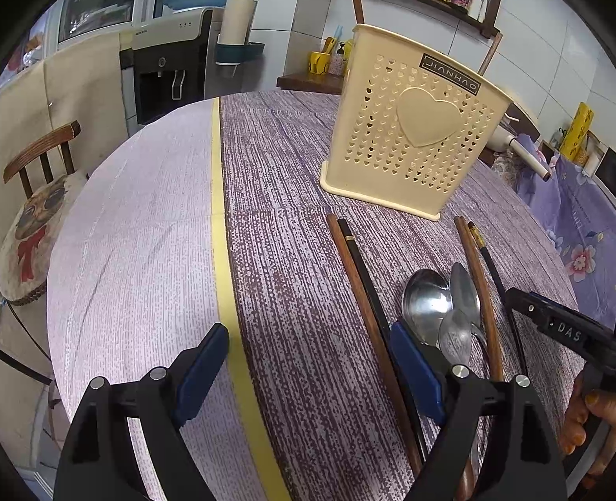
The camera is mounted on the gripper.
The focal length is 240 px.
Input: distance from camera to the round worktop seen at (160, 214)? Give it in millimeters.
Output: about 169 mm
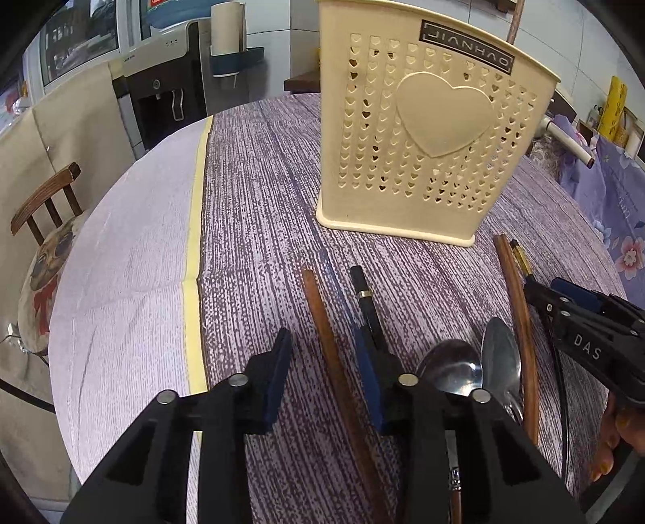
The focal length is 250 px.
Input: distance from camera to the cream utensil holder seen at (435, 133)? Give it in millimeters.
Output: about 110 mm
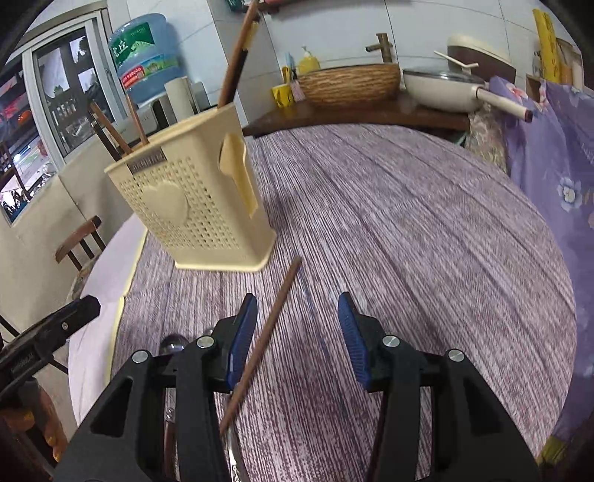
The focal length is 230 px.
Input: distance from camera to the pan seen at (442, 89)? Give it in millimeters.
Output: about 427 mm
